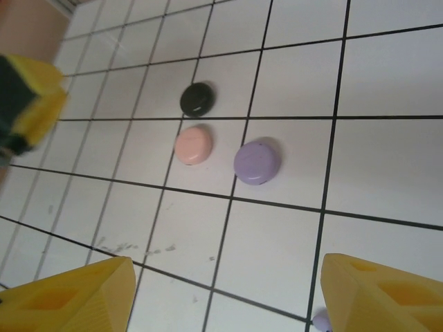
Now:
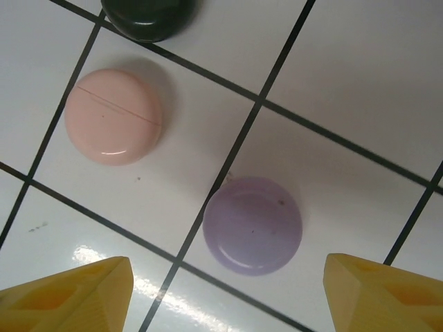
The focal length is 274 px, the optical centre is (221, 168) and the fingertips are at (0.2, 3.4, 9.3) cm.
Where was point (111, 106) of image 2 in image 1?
[190, 139]
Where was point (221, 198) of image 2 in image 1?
[237, 153]
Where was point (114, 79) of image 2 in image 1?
[190, 130]
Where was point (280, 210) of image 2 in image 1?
[261, 147]
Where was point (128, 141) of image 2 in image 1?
[198, 149]
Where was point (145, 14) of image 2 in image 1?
[196, 106]
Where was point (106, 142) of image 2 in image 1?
[190, 152]
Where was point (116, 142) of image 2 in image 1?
[193, 151]
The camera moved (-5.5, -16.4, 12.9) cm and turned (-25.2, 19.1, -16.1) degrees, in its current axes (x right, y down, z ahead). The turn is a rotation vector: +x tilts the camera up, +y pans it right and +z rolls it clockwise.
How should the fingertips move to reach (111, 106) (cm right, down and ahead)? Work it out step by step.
In image 1: (190, 139)
Lens distortion: small
Corrected for the turn = (190, 139) rotated by (25.2, -19.1, 16.1) degrees = (107, -35)
Parallax in y = -35 − 106 = -141 px
Pixels from centre = -35 − 168 = -203 px
Depth = (focal length × move down − pixels from centre × move ahead) / parallax = (274 × (-16.4) − (-203) × 12.9) / (-141) = (-4493.6 − (-2618.7)) / (-141) = -1874.9 / (-141) = 13.3 cm
Right of the camera = (x − centre x) × depth / focal length = (111 − 221) × 13.3 / 274 = -5.3 cm
Down from the camera = (y − centre y) × depth / focal length = (106 − 168) × 13.3 / 274 = -3.0 cm
From the fingertips = (right, down, depth) − fingertips = (-5.3, -3.0, 13.3) − (0.2, 3.4, 9.3) = (-5.5, -6.4, 4.0) cm
Between the fingers? no
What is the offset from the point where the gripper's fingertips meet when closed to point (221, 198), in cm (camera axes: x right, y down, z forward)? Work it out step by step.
In image 1: (237, 153)
Lens distortion: small
Corrected for the turn = (237, 153) rotated by (25.2, -19.1, 16.1) degrees = (163, 10)
Parallax in y = 10 − 198 = -188 px
Pixels from centre = 10 − 168 = -158 px
Depth = (focal length × move down − pixels from centre × move ahead) / parallax = (274 × (-16.4) − (-158) × 12.9) / (-188) = (-4493.6 − (-2038.2)) / (-188) = -2455.4 / (-188) = 13.1 cm
Right of the camera = (x − centre x) × depth / focal length = (221 − 221) × 13.1 / 274 = 0.0 cm
Down from the camera = (y − centre y) × depth / focal length = (198 − 168) × 13.1 / 274 = 1.4 cm
From the fingertips = (right, down, depth) − fingertips = (0.0, 1.4, 13.1) − (0.2, 3.4, 9.3) = (-0.2, -2.0, 3.8) cm
Between the fingers? no
